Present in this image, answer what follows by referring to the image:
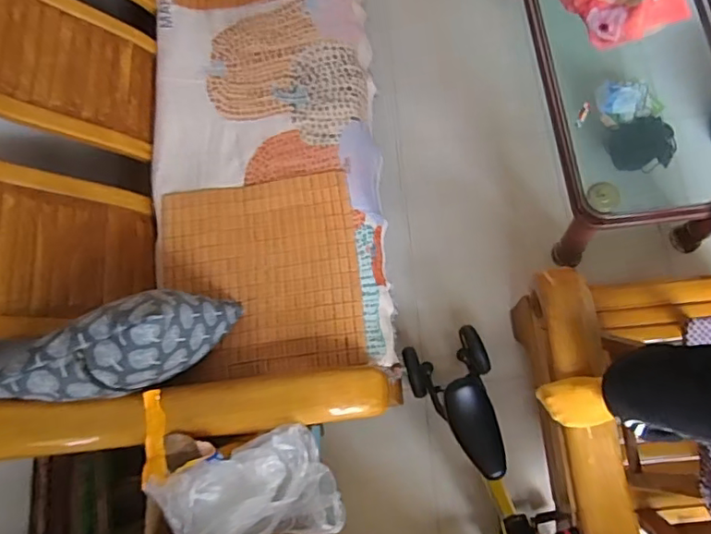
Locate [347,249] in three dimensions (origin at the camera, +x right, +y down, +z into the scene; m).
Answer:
(-0.013, -0.043, 1.335)

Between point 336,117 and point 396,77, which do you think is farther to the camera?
point 396,77

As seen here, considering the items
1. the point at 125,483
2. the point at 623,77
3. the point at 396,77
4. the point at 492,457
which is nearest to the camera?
the point at 492,457

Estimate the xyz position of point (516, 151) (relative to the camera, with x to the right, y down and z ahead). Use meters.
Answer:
(0.575, -0.412, 1.902)

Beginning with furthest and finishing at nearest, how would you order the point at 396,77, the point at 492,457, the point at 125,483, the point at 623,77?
the point at 396,77 → the point at 623,77 → the point at 125,483 → the point at 492,457

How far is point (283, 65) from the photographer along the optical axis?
58.18 inches

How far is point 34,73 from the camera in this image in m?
1.274

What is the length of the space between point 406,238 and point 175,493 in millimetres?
960

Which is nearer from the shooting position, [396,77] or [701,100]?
[701,100]

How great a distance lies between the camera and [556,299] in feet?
3.687

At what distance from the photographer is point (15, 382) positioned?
3.414 feet

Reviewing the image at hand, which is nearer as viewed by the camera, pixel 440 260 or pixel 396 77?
pixel 440 260

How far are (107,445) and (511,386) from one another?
1.014 metres

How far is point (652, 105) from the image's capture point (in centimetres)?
159.8

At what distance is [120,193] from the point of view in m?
1.361

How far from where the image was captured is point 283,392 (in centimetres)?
111.4

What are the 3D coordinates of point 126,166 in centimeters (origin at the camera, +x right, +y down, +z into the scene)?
(-56.2, -25.2, 143.7)

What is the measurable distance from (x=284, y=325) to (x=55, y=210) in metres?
0.550

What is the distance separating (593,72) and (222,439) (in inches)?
58.12

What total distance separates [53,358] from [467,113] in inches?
57.99

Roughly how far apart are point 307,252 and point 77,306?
49.6 cm

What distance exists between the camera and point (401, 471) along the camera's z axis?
156.5 cm

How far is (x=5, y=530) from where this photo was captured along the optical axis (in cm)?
128.0
